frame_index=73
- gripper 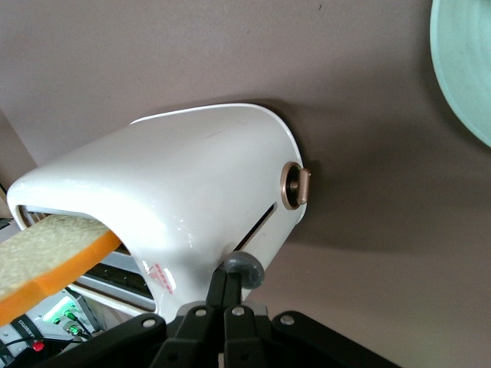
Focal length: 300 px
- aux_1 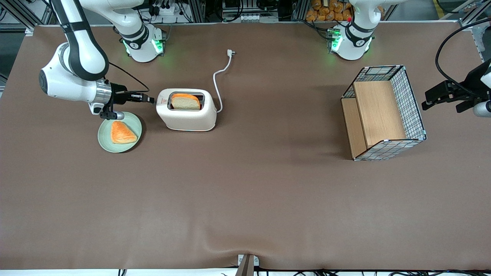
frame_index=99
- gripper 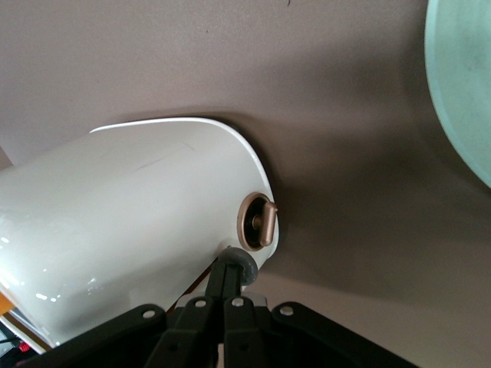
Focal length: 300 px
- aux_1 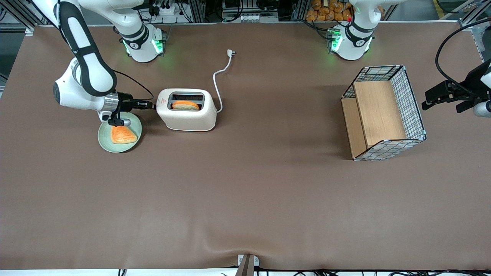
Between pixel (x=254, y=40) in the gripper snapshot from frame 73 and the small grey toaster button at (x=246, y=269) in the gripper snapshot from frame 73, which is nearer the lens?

The small grey toaster button at (x=246, y=269) in the gripper snapshot from frame 73.

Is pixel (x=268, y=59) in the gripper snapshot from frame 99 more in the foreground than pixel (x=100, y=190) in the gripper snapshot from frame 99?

No.

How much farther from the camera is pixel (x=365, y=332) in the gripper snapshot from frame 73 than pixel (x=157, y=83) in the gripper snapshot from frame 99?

10 cm.

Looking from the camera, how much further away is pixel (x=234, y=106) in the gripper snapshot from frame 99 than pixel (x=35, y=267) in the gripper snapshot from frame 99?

Roughly 10 cm.

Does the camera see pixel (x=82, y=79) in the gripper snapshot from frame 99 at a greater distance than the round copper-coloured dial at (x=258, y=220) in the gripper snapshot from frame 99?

Yes.

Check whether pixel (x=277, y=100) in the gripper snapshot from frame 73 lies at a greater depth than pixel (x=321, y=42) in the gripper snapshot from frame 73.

Yes.

